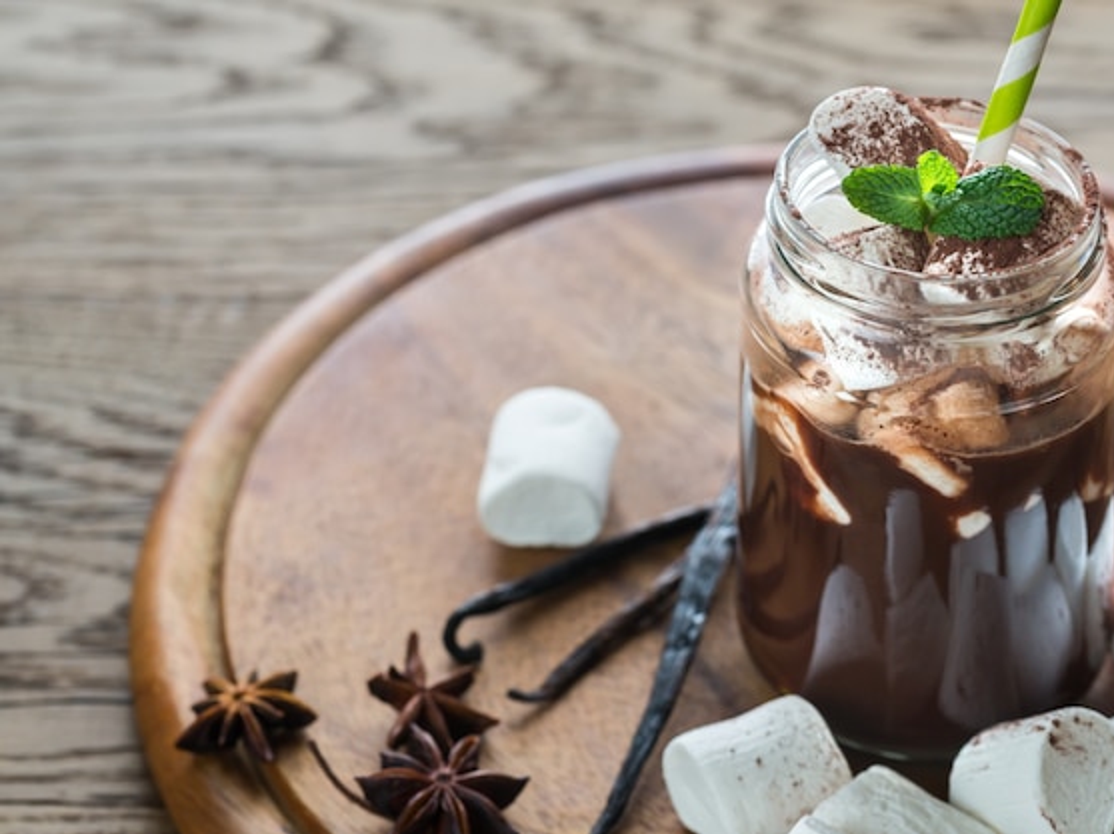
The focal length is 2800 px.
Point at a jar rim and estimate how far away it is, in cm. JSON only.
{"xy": [953, 287], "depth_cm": 48.6}
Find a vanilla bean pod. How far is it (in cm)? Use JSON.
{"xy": [567, 573], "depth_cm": 59.1}
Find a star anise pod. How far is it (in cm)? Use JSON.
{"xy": [247, 715], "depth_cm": 55.1}
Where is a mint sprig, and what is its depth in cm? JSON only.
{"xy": [949, 199], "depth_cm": 49.8}
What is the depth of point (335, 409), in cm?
63.2
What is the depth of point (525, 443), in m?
0.595
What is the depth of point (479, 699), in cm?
56.7
